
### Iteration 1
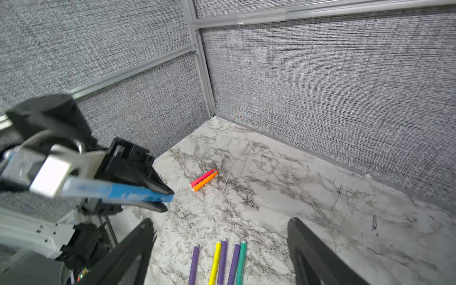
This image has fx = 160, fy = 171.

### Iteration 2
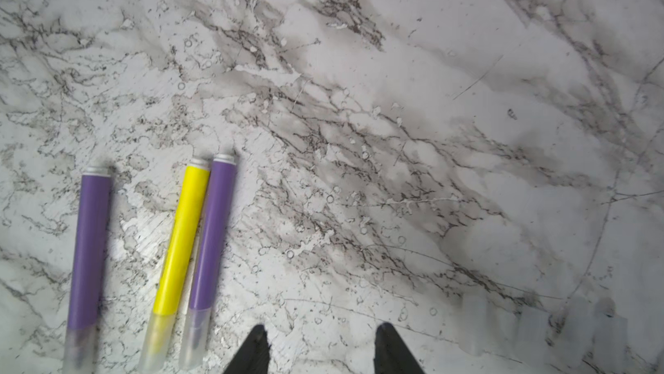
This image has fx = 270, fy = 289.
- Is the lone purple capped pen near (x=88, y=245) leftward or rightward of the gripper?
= left
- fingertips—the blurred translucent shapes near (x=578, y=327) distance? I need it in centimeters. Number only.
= 22.4
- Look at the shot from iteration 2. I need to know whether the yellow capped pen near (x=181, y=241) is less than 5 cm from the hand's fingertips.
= no
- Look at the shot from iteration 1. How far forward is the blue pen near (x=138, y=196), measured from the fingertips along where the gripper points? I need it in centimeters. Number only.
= 7.8
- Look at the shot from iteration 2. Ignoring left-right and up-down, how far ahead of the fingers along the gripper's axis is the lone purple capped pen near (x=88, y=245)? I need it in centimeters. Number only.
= 8.1
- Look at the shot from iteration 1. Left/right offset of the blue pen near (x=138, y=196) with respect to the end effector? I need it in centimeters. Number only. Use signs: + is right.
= -10.1
